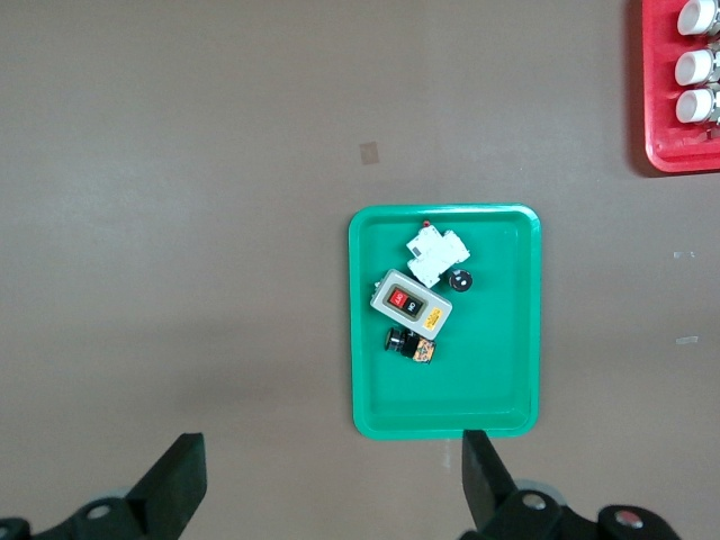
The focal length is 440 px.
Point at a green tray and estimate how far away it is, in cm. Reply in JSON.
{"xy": [478, 383], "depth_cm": 63.6}
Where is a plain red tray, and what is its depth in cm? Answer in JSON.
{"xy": [678, 146], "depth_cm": 60.4}
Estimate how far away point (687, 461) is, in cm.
65.2
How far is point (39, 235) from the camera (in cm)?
61.4
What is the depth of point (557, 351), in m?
0.635
